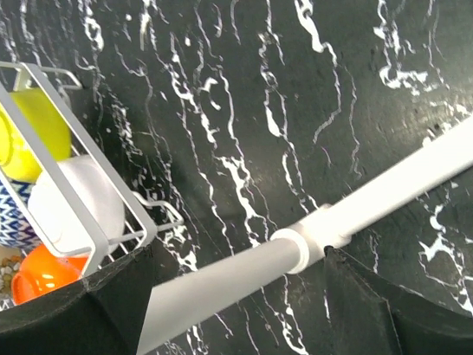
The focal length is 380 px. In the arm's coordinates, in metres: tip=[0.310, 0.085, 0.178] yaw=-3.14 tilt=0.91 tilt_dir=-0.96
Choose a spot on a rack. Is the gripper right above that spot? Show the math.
Rack: at (134, 203)
Going straight down, the gripper lands at: (360, 208)
Offset right in the image ≈ -0.215 m
Offset up in the image ≈ -0.011 m
Image right, in the arm's axes = (cos(yaw), sin(yaw)) = (cos(-3.14), sin(-3.14)) = (-1.000, -0.002)
Image up, in the arm's axes = (-sin(yaw), cos(yaw)) = (0.002, -1.000)
Move = offset right * image right + offset up * image up = -0.215 * (-1.000, -0.002) + (-0.011) * (0.002, -1.000) = (0.215, 0.011) m
Target = tip + move = (0.310, 0.085) + (0.215, 0.011) = (0.525, 0.096) m
Distance to move = sqrt(0.215^2 + 0.011^2) = 0.215 m
Lined up (within 0.02 m)? 0.215 >= 0.02, so no
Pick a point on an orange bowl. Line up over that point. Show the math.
Orange bowl: at (48, 272)
Going straight down, the gripper lands at: (360, 208)
Offset right in the image ≈ -0.321 m
Offset up in the image ≈ -0.090 m
Image right, in the arm's axes = (cos(yaw), sin(yaw)) = (cos(-3.14), sin(-3.14)) = (-1.000, -0.002)
Image up, in the arm's axes = (-sin(yaw), cos(yaw)) = (0.002, -1.000)
Move = offset right * image right + offset up * image up = -0.321 * (-1.000, -0.002) + (-0.090) * (0.002, -1.000) = (0.321, 0.091) m
Target = tip + move = (0.310, 0.085) + (0.321, 0.091) = (0.631, 0.176) m
Distance to move = sqrt(0.321^2 + 0.091^2) = 0.334 m
Already lined up (within 0.02 m)? 0.334 >= 0.02, so no
